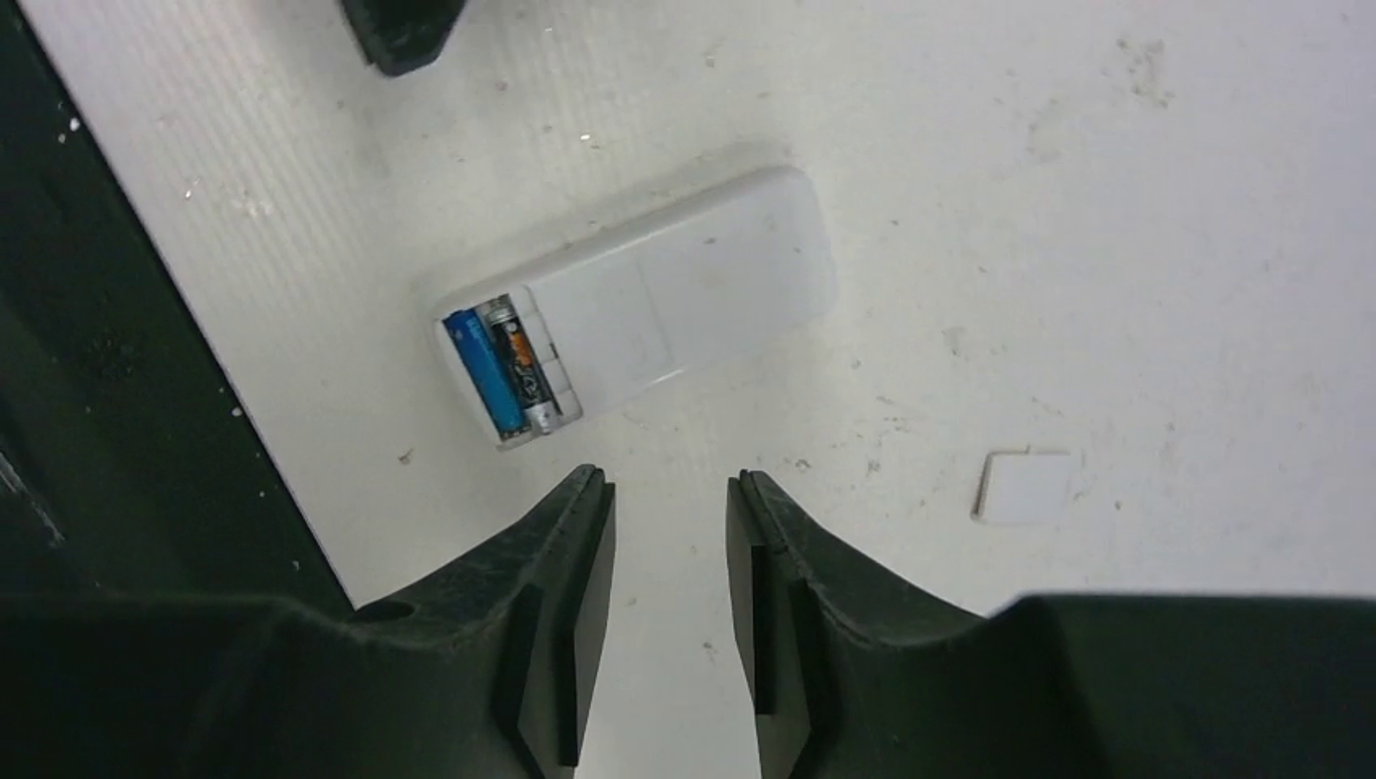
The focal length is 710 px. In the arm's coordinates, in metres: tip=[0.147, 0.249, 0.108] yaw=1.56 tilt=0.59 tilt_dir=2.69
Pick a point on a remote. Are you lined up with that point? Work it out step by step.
Remote: pixel (680, 301)
Spot straight below the gripper: (597, 356)
Offset right in the image ≈ 0.028 m
Offset up in the image ≈ 0.017 m
Image right, in the arm's axes = (cos(yaw), sin(yaw)) = (cos(1.56), sin(1.56)) = (0.011, 1.000)
Image up, in the arm's axes = (-sin(yaw), cos(yaw)) = (-1.000, 0.011)
Move = offset right × image right + offset up × image up = 0.028 × (0.011, 1.000) + 0.017 × (-1.000, 0.011) = (-0.017, 0.028) m
New position = tip + move = (0.147, 0.249) + (-0.017, 0.028) = (0.130, 0.277) m
Distance to move = √((-0.017)² + 0.028²) = 0.033 m
Lined up (within 0.02 m)? 0.033 ≥ 0.02, so no
